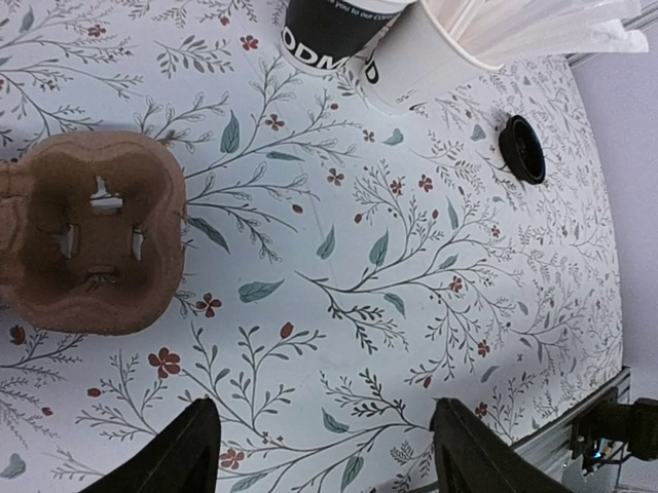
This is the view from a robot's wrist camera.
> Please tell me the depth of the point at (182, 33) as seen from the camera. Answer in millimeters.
229 millimeters
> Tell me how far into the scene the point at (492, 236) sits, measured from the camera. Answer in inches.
13.3 inches
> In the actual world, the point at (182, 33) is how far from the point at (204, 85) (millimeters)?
56 millimeters
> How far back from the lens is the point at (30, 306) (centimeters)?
12.7 centimeters
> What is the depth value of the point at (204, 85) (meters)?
0.231 meters
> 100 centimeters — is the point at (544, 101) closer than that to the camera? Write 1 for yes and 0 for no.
1
